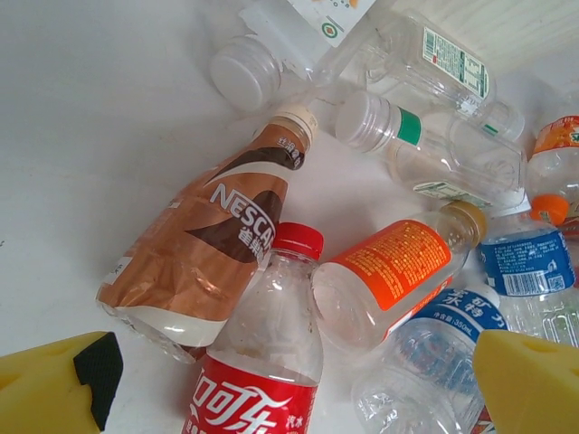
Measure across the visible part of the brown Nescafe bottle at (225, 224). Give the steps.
Physical size ≈ 5.4 cm
Opposite edges: (181, 191), (268, 256)
Size in the image = √((268 − 181)² + (256 − 191)²) = 109 px
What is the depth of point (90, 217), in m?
0.189
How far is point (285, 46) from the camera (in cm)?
20.1
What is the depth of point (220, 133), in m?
0.230
